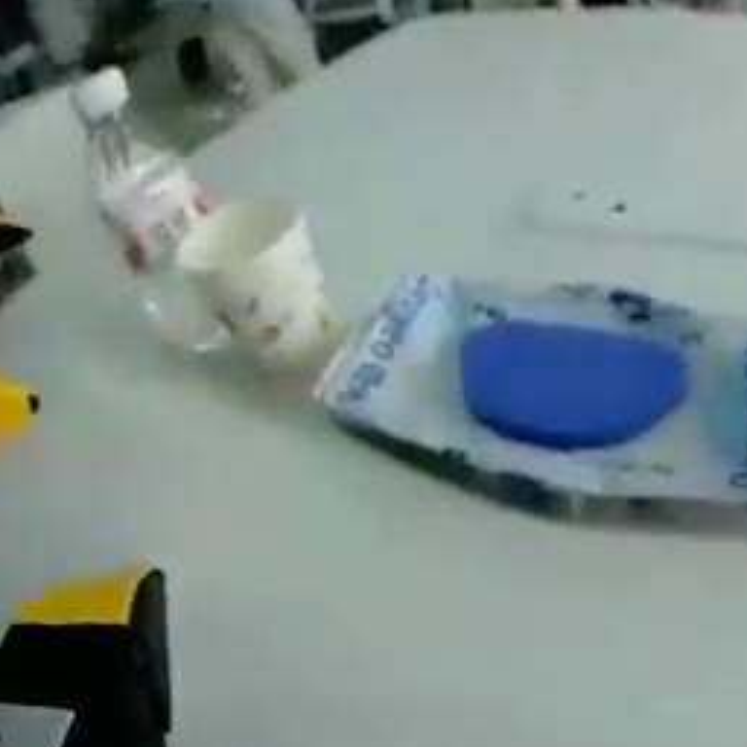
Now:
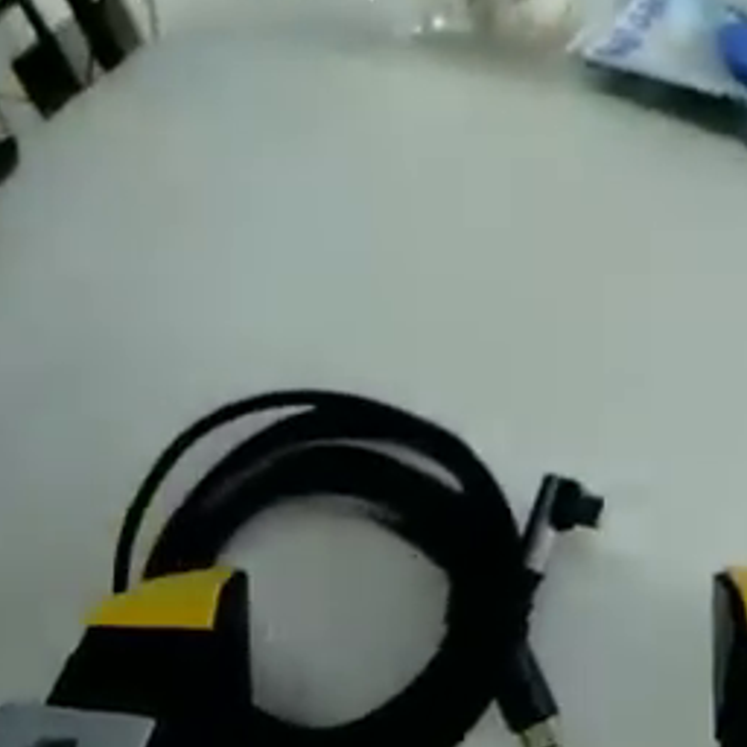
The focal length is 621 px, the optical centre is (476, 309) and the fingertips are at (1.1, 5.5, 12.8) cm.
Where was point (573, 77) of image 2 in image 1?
[321, 414]
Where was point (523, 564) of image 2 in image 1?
out of view
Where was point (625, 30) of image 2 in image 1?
[368, 364]
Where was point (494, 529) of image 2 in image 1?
out of view
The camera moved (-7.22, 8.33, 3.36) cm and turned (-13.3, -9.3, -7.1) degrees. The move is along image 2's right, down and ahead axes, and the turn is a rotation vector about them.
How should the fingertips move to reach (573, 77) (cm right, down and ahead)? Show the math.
In image 1: (321, 414)
Lens distortion: too large to triangulate
Estimated depth ≈ 27.1 cm
Right of the camera ≈ 4.5 cm
Down from the camera ≈ -10.7 cm
Offset = (right, down, depth) - fingertips = (4.5, -10.7, 27.1) - (1.1, 5.5, 12.8) = (3.4, -16.2, 14.3) cm
Is that point where the fingertips would close? no
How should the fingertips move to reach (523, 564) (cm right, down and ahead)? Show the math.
In image 1: out of view, so can't triangulate
Estimated depth ≈ 12.6 cm
Right of the camera ≈ 1.0 cm
Down from the camera ≈ 5.5 cm
Offset = (right, down, depth) - fingertips = (1.0, 5.5, 12.6) - (1.1, 5.5, 12.8) = (-0.1, 0.0, -0.2) cm
Is that point where the fingertips would close? yes
